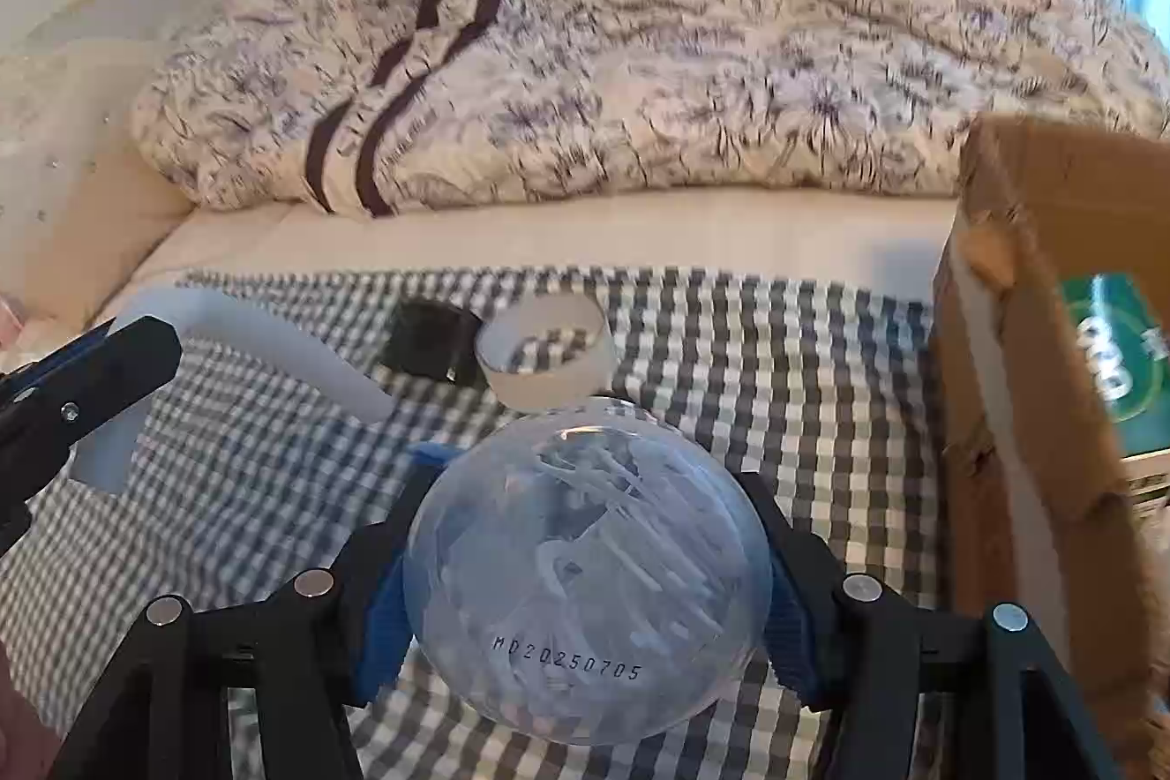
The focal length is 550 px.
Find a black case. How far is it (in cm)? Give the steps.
Position in the image: (427, 341)
Opposite edges: (429, 380), (448, 301)
Apparent size = √((448 - 429)² + (380 - 301)²) = 81 px
True size ≈ 5.3 cm
Distance = focal length × true size / apparent size = 550 × 5.3 / 81 = 36.0 cm
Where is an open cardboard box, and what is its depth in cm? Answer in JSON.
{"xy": [1023, 416], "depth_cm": 12.6}
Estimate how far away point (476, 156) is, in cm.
48.5
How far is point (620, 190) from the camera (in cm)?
47.2
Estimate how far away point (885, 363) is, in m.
0.281
